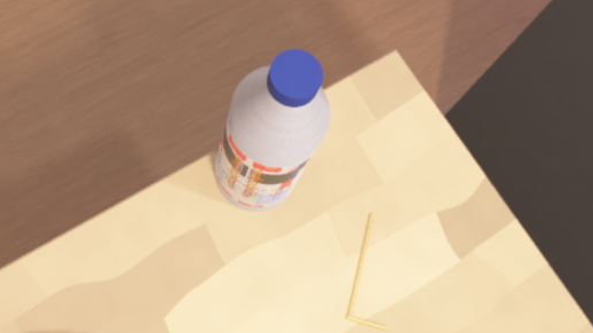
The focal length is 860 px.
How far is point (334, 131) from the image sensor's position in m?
0.67

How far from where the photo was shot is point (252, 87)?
1.669 ft

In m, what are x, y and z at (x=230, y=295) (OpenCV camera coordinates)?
(-0.048, 0.094, 0.619)

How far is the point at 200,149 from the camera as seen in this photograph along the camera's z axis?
1293 mm

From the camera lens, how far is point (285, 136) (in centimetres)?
50.7

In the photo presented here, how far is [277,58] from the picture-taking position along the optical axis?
1.565 ft

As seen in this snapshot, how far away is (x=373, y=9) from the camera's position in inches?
55.76

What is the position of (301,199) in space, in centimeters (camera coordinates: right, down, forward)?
(0.4, 2.5, 65.1)

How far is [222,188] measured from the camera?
62.9 centimetres

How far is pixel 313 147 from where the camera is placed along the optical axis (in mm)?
524

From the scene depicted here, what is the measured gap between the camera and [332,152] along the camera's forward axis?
666 mm
